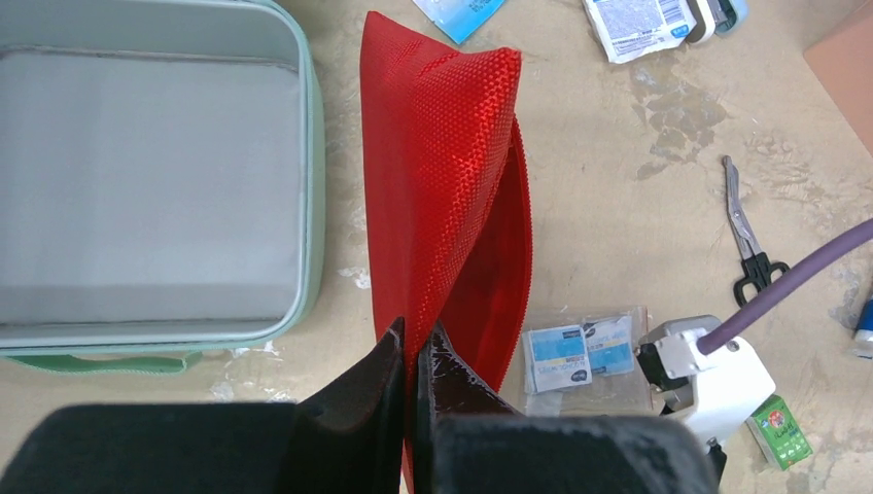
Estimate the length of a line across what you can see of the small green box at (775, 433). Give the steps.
Actual size ~ 3.9 cm
Edges: (759, 443), (796, 422)
Size in the image = sqrt((796 - 759)**2 + (443 - 422)**2) = 43 px
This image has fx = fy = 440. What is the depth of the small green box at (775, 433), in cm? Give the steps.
Depth = focal length * actual size / size in the image = 440 * 3.9 / 43 = 39.9 cm
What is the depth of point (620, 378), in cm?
39.0
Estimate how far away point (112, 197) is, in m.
0.333
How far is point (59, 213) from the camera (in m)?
0.327
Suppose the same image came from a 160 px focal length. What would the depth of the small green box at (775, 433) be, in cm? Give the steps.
Depth = focal length * actual size / size in the image = 160 * 3.9 / 43 = 14.5 cm
